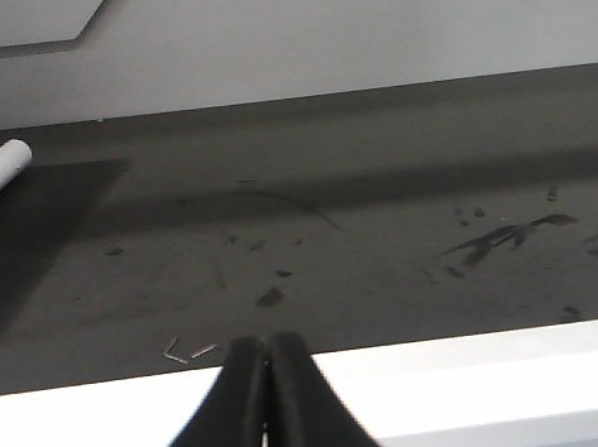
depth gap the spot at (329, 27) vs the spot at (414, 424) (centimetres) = 67
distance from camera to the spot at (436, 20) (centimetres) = 99
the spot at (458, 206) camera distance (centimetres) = 57
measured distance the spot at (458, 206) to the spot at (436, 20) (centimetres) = 53
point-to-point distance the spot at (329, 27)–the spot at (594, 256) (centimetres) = 63
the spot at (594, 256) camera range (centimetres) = 47
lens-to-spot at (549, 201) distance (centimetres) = 56
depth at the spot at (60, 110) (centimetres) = 98
